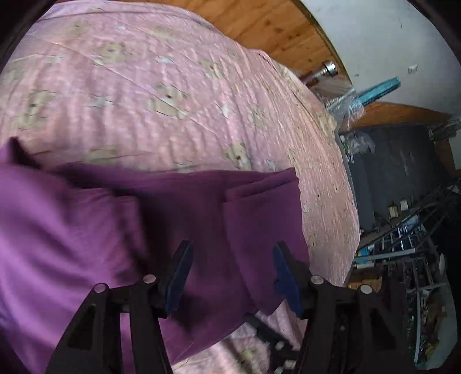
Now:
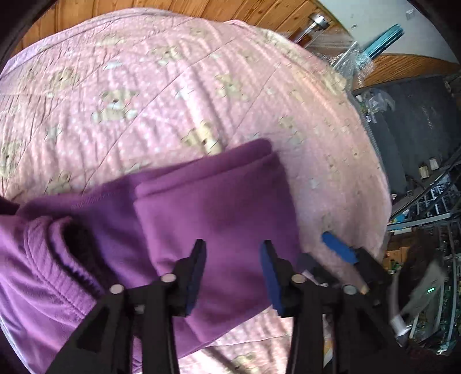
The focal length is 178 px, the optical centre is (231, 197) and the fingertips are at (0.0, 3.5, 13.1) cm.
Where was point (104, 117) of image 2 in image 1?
[158, 108]
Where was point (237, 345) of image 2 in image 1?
[245, 338]
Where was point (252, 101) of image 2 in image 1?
[270, 131]
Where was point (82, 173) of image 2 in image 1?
[133, 154]
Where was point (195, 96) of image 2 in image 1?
[233, 117]
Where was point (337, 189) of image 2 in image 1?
[320, 215]
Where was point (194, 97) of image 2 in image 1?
[233, 118]
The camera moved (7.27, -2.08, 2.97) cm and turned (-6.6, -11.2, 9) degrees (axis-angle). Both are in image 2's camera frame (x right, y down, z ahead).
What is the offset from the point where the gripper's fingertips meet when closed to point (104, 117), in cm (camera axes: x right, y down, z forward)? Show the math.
Match in image 1: (158, 108)
Lens distortion: too large to triangulate
Estimated depth ≈ 14.0 cm
Right of the camera ≈ -13.8 cm
Down from the camera ≈ -8.6 cm
Offset = (right, down, depth) − fingertips = (-13.8, -8.6, 14.0) − (0.0, 3.5, 13.1) = (-13.8, -12.1, 0.9) cm
If I closed now, would that point be between the fingertips? no
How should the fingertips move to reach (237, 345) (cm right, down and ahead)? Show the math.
Match in image 1: (245, 338)
Lens distortion: too large to triangulate
Estimated depth ≈ 15.2 cm
Right of the camera ≈ 0.7 cm
Down from the camera ≈ 17.1 cm
Offset = (right, down, depth) − fingertips = (0.7, 17.1, 15.2) − (0.0, 3.5, 13.1) = (0.7, 13.6, 2.1) cm
If I closed now, would that point be between the fingertips? no
